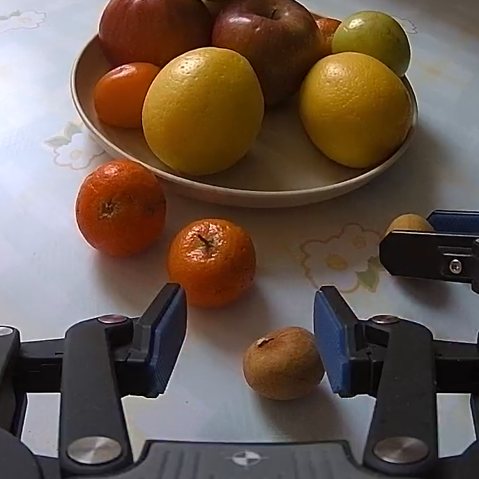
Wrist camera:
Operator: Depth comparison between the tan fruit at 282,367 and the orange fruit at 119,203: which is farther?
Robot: the orange fruit
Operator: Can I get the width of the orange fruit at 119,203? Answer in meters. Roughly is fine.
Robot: 0.04 m
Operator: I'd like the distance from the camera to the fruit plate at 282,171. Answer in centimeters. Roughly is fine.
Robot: 27 cm
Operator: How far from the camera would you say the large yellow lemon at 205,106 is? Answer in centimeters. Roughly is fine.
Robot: 22 cm
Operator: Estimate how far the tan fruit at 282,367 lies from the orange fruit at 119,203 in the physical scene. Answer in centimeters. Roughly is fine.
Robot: 9 cm
